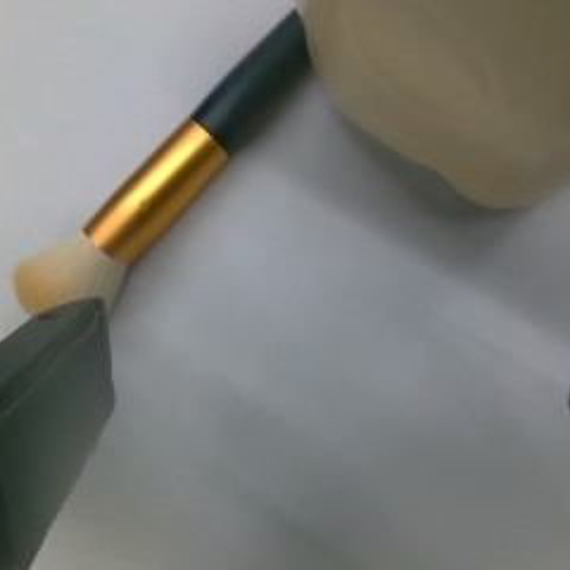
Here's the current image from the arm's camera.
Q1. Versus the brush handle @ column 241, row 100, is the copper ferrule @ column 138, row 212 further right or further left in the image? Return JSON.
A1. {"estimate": "left"}

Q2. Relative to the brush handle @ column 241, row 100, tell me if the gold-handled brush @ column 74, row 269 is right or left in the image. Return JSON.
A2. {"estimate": "left"}

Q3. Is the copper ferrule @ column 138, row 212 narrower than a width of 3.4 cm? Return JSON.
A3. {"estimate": true}

